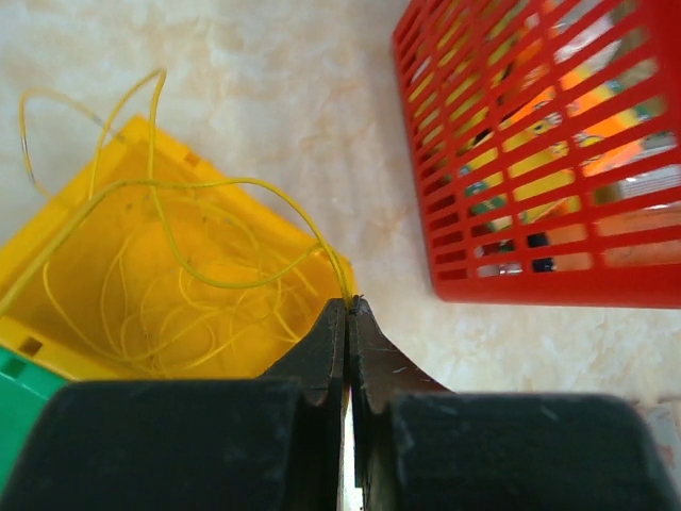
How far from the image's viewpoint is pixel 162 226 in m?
0.269

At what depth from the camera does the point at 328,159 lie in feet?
1.125

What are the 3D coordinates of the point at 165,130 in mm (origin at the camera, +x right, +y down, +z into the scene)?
(-127, -88, 291)

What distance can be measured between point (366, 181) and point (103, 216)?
20.1cm

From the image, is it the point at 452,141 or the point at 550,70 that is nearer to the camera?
the point at 550,70

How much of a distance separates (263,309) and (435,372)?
0.157m

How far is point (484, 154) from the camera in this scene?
29.1 centimetres

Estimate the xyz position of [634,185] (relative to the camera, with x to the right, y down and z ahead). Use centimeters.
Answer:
(13.6, -3.3, 19.4)

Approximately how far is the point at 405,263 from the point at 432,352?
7.9 cm

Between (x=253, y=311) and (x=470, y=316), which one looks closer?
(x=253, y=311)

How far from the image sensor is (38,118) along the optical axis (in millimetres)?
258

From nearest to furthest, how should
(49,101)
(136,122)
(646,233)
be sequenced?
(646,233) → (136,122) → (49,101)

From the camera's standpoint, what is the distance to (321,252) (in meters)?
0.243

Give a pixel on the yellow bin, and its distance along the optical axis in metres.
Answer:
(97,245), 0.245 metres

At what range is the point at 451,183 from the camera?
316 millimetres

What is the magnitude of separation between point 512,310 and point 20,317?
1.232 feet

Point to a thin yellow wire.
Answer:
[214, 186]

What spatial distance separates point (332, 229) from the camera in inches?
13.10

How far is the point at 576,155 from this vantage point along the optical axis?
0.214 metres
